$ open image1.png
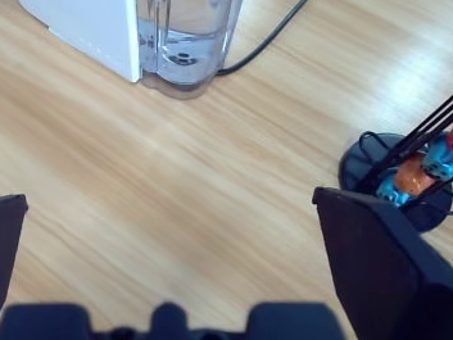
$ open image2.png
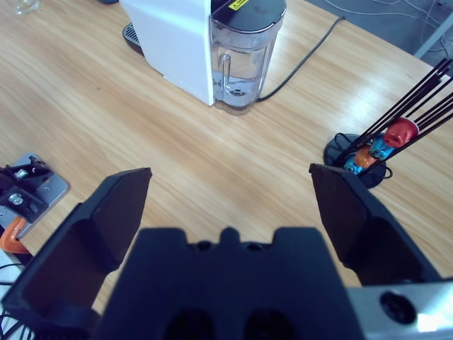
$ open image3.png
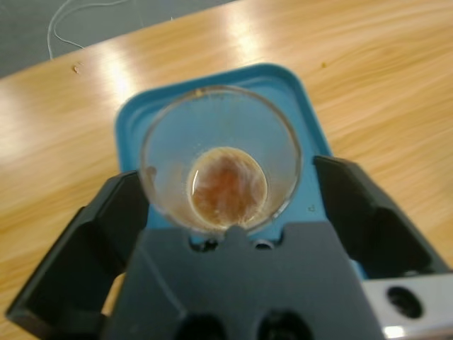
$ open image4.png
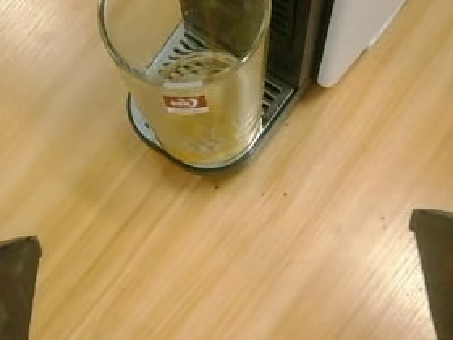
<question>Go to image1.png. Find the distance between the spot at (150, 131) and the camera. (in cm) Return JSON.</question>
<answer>{"answer_cm": 39.9}</answer>
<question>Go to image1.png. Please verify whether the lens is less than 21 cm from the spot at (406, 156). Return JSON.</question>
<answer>{"answer": false}</answer>
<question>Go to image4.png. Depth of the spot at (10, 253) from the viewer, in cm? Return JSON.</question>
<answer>{"answer_cm": 10.5}</answer>
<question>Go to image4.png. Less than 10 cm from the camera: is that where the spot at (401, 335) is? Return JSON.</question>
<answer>{"answer": false}</answer>
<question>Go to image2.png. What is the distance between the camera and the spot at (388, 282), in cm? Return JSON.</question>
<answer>{"answer_cm": 6.7}</answer>
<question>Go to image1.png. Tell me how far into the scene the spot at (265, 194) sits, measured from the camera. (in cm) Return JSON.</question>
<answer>{"answer_cm": 38.8}</answer>
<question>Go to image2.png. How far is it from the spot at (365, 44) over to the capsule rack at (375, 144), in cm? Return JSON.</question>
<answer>{"answer_cm": 36.4}</answer>
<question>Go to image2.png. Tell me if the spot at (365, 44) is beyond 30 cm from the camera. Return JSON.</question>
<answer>{"answer": true}</answer>
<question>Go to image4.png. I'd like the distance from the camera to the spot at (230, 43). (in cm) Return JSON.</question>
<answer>{"answer_cm": 29.5}</answer>
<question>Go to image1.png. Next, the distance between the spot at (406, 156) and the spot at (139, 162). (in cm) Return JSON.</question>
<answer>{"answer_cm": 24.2}</answer>
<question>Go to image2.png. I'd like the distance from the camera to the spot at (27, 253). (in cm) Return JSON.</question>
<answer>{"answer_cm": 32.0}</answer>
